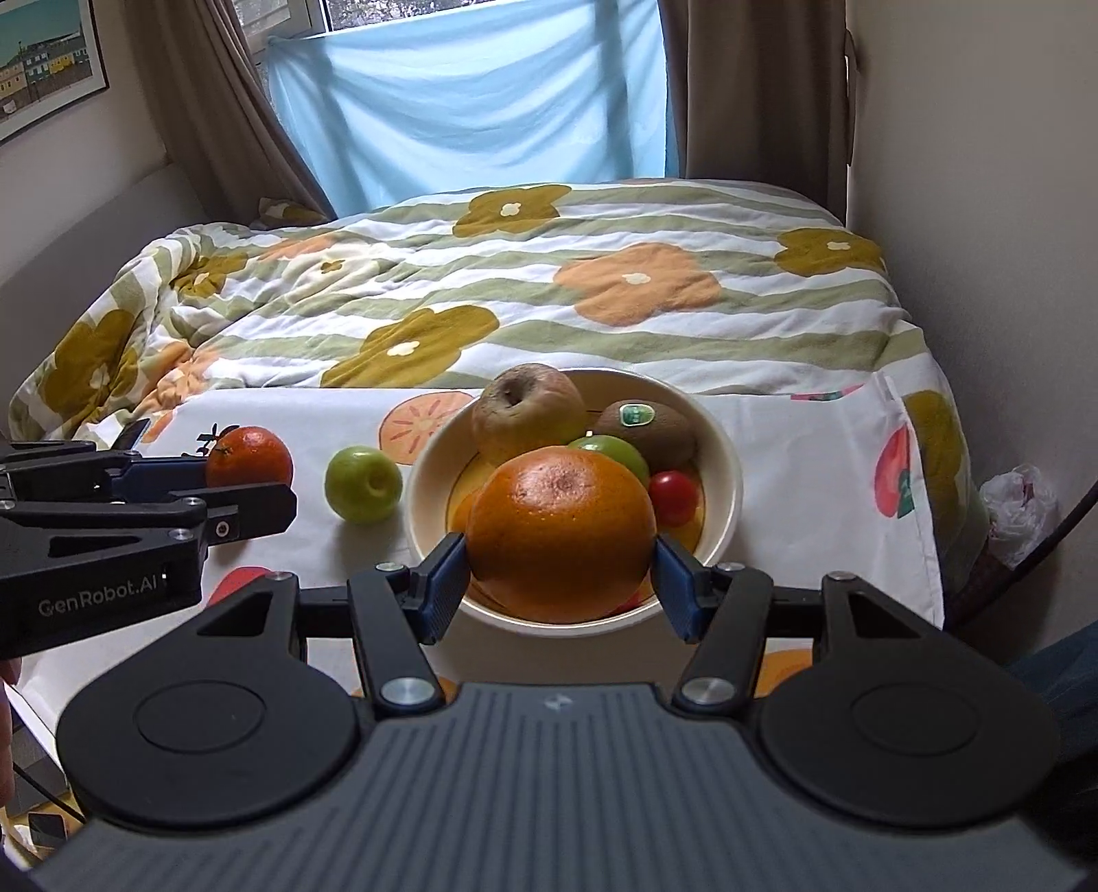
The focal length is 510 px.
If a fog effect that thickens with distance were added to this image, which of the large orange at (562, 525) or the brownish apple would look more washed out?
A. the large orange B. the brownish apple
Answer: B
If a flash went off at the camera, which object would its light reach first, the large orange at (562, 525) or the brownish apple?
A. the large orange B. the brownish apple
Answer: A
